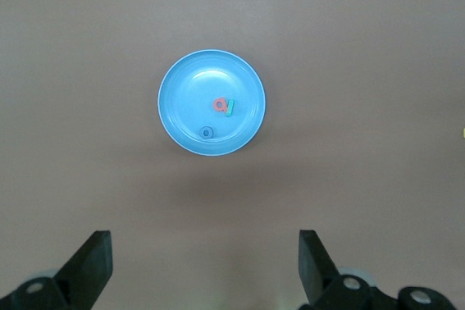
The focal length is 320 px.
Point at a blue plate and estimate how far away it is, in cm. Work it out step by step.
Pixel: (211, 97)
Edge pixels: (157, 102), (265, 102)
Span in pixels = 265 − 157 = 108 px
Physical span ≈ 19.8 cm
Distance from the camera = focal length × physical span ÷ span in pixels = 320 × 19.8 ÷ 108 = 58.7 cm
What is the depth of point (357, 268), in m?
0.669
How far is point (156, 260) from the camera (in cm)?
66.5
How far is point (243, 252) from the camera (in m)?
0.662
